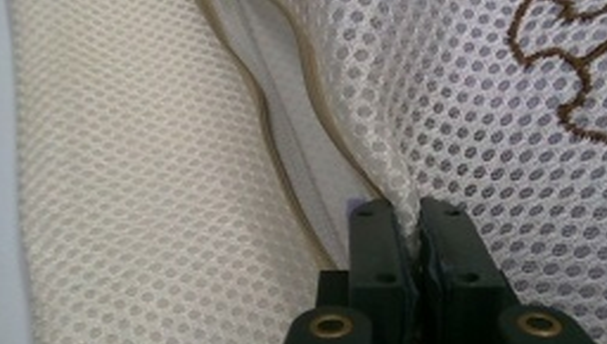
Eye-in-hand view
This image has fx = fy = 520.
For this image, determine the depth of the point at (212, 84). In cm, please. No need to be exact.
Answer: approx. 18 cm
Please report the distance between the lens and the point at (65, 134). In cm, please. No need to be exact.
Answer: approx. 17 cm
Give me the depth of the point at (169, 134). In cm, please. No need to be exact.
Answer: approx. 17 cm
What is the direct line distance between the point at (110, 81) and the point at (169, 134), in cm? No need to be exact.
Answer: approx. 3 cm
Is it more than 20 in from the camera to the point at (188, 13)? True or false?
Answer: false
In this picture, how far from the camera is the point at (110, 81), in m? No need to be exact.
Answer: approx. 0.18 m
